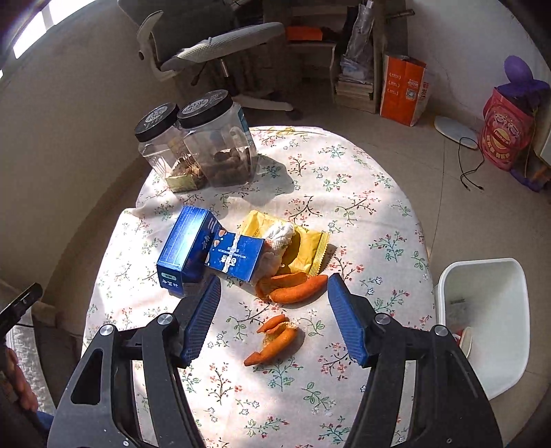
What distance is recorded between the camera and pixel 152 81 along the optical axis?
0.795 meters

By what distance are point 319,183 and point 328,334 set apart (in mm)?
236

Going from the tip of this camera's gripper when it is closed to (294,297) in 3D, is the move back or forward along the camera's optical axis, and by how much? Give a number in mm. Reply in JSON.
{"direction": "forward", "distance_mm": 115}

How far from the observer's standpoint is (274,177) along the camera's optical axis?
375 mm

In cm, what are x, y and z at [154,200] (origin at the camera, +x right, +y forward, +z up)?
(-25.2, 39.1, 5.2)

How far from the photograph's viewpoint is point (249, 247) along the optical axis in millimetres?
257

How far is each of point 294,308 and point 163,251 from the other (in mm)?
206

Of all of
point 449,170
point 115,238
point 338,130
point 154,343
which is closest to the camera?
point 154,343

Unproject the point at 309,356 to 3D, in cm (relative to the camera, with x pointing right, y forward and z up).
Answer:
(4.0, 21.3, -15.4)

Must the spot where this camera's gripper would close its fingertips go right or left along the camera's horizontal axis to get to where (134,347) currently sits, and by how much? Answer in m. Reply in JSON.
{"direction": "left", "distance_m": 0.057}

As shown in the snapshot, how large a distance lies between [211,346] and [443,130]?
122.3 centimetres

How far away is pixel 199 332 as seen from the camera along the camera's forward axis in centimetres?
8.1

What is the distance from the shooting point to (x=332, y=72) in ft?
2.783

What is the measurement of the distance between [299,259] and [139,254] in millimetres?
304

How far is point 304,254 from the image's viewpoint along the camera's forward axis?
274mm

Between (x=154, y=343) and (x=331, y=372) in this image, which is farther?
(x=331, y=372)

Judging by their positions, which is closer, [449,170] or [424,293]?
[424,293]

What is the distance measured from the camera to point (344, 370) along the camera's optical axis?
19.4cm

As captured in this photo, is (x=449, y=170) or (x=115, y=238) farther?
(x=449, y=170)

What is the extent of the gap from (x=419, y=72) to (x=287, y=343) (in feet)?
3.437

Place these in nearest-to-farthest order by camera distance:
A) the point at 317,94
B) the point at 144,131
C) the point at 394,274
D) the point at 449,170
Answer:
1. the point at 394,274
2. the point at 144,131
3. the point at 449,170
4. the point at 317,94

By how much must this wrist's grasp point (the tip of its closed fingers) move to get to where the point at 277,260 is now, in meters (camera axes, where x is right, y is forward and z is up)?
(0.002, 0.138, -0.008)

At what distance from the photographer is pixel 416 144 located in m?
0.723

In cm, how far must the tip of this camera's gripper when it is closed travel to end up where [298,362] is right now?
15.1

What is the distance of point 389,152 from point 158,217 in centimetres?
81.7

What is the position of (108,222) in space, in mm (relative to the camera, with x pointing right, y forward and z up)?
(-883, 871, 14)

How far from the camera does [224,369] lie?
21.8cm
